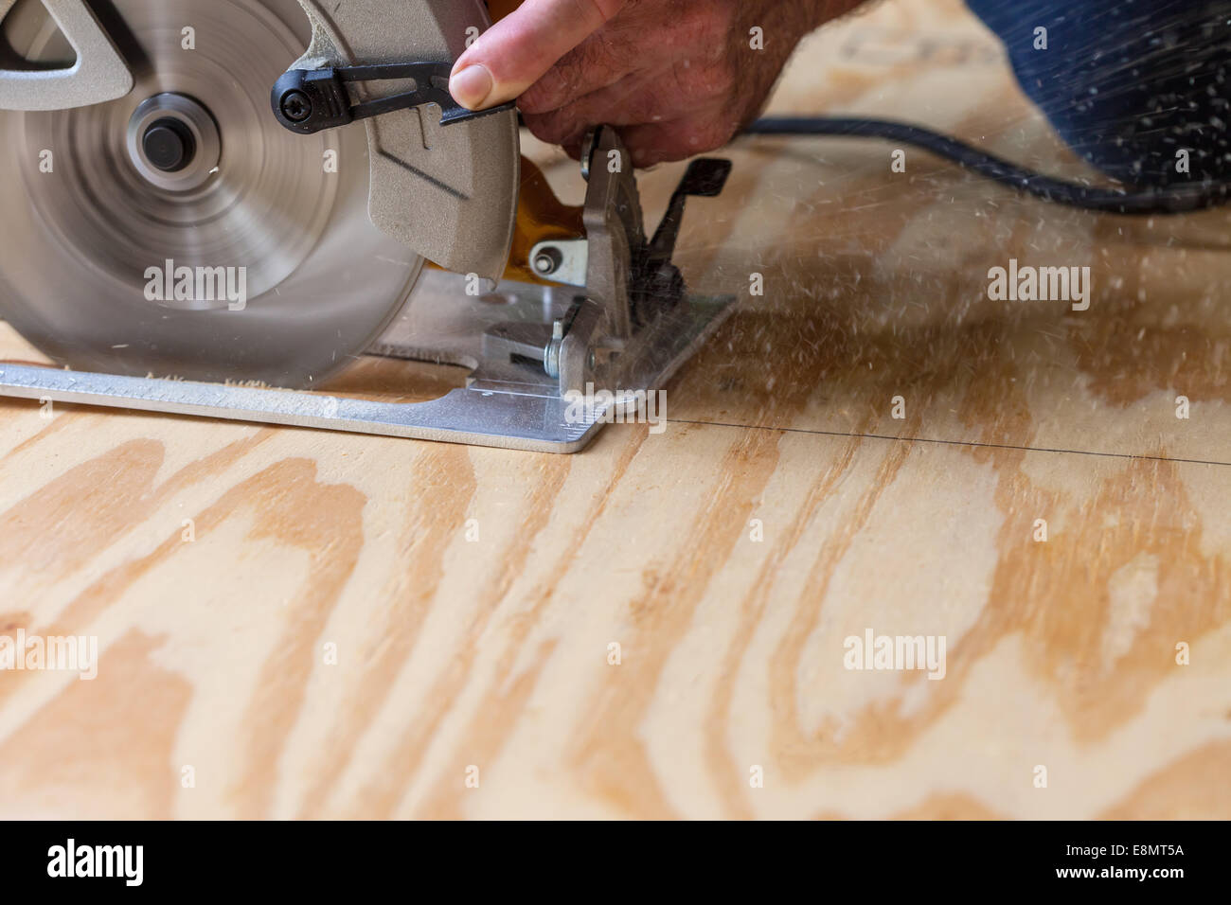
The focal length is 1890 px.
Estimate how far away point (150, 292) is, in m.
0.815
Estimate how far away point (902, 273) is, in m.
0.945
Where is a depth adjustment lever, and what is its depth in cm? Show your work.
Pixel: (337, 107)
Edges: (271, 100), (512, 105)
Size in the image = √((512 − 271)² + (105 − 100)²) = 241 px
True size ≈ 9.5 cm
Distance from the camera = focal length × true size / size in the image = 1890 × 9.5 / 241 = 74.5 cm
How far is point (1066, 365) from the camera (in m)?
0.836
